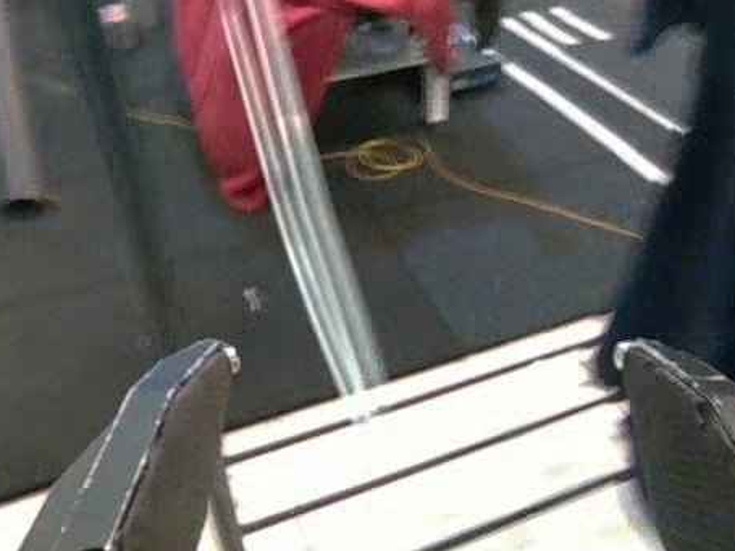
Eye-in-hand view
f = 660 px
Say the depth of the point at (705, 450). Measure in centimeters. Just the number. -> 8.1
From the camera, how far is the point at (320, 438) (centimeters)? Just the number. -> 92.4
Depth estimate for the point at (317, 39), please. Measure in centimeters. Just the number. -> 119.0
